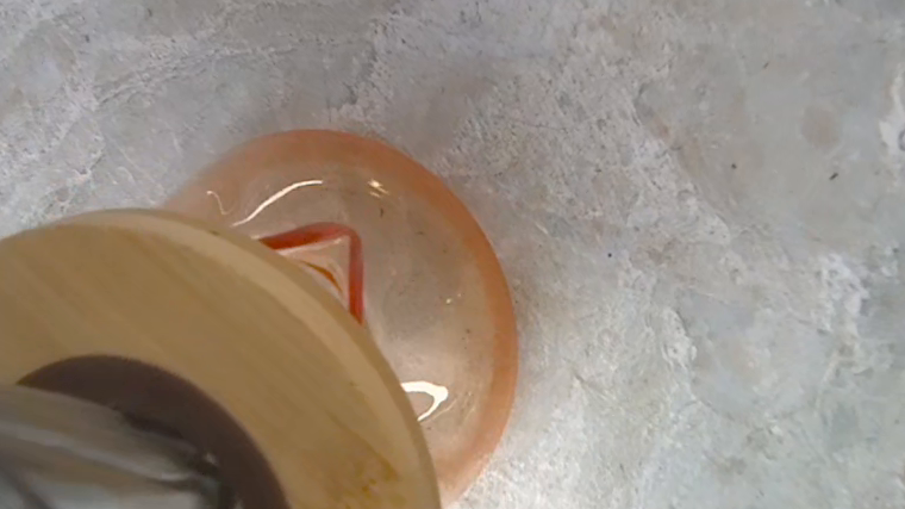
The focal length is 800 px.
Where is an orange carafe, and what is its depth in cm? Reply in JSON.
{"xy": [453, 299], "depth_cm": 21.1}
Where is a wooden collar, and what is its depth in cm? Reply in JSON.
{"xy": [173, 299], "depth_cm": 12.2}
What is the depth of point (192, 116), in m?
0.22
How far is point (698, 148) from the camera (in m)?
0.20
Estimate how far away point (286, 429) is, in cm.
12.2
